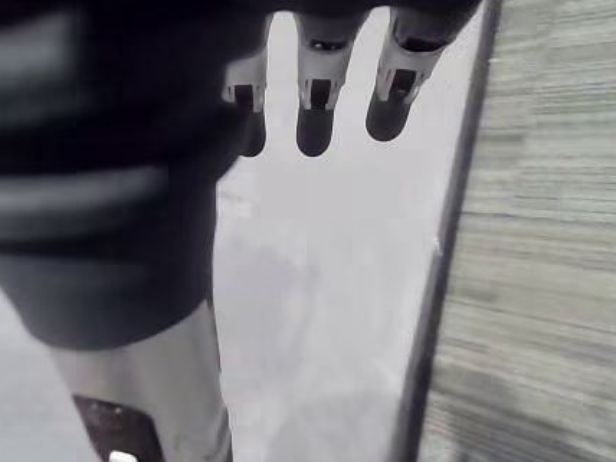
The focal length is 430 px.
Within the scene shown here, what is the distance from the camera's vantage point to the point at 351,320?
466 millimetres

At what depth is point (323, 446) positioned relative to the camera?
0.441m

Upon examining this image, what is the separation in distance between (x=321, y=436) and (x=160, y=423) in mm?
409

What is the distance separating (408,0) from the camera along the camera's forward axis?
0.073 metres

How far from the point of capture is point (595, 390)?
545 millimetres

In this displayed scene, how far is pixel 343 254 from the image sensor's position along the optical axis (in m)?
0.438

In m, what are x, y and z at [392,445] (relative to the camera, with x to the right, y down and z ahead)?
(0.115, 0.293, 0.595)

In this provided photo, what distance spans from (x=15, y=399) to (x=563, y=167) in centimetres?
68.3

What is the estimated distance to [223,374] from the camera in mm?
312

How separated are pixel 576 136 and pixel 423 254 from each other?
25.9 centimetres

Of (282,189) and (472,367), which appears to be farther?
(472,367)

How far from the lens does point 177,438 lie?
0.073 meters

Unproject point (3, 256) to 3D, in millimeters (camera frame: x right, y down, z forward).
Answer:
(-38, 3, 49)

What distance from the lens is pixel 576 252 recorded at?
60.2 cm

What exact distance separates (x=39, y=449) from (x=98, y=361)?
201 millimetres

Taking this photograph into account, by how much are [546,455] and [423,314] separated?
21.5 centimetres

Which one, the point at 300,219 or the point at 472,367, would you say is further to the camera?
the point at 472,367

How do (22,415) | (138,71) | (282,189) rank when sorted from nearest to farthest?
(138,71)
(22,415)
(282,189)

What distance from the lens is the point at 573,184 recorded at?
62.9 cm

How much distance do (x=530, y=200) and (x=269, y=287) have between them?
0.460m

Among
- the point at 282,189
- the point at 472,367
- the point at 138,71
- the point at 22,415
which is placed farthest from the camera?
the point at 472,367

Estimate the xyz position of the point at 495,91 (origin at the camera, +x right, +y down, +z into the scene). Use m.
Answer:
(0.285, -0.214, 0.726)

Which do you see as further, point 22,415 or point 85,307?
point 22,415
